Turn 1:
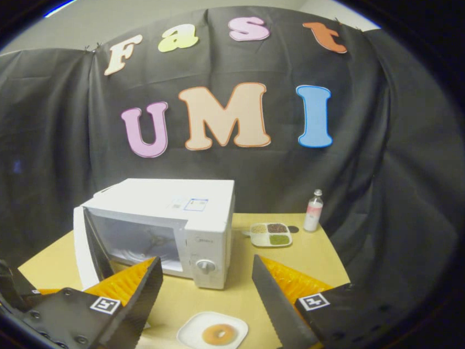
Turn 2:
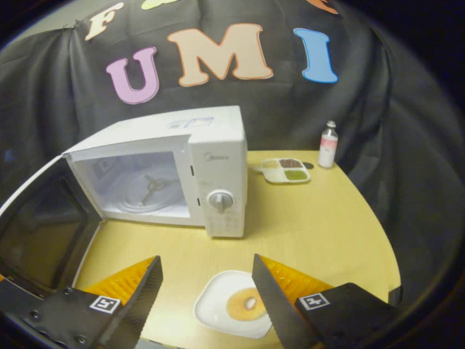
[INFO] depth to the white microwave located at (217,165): 250 millimetres
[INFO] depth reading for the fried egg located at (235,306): 201 millimetres
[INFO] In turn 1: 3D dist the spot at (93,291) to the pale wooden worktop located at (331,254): 625 millimetres
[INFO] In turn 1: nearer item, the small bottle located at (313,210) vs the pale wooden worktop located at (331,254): The pale wooden worktop
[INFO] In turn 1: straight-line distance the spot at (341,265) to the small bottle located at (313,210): 255 millimetres
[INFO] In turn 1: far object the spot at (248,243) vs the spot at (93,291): The spot at (248,243)
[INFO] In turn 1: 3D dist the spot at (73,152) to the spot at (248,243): 1028 millimetres
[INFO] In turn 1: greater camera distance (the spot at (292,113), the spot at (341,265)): The spot at (292,113)
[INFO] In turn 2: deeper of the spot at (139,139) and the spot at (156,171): The spot at (156,171)
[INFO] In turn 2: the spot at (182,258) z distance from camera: 304 millimetres
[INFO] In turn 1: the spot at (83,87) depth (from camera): 528 millimetres
